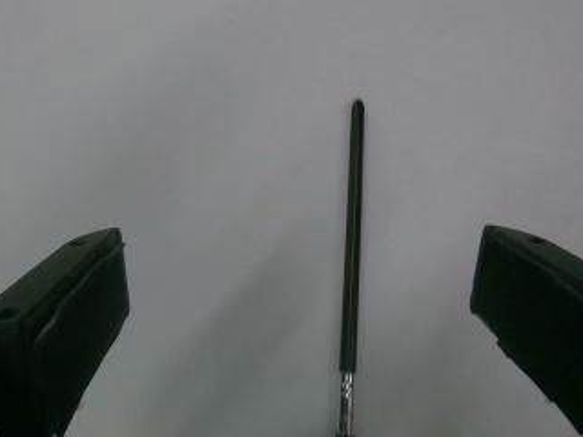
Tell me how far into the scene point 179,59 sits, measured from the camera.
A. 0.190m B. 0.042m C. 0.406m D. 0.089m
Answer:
A
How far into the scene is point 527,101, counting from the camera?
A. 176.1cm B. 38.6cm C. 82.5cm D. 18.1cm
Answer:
D
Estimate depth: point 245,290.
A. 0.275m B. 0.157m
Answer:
B
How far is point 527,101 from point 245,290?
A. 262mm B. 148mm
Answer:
B
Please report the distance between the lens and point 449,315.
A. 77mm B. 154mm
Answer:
B
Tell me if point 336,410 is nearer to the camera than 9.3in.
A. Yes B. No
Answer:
A
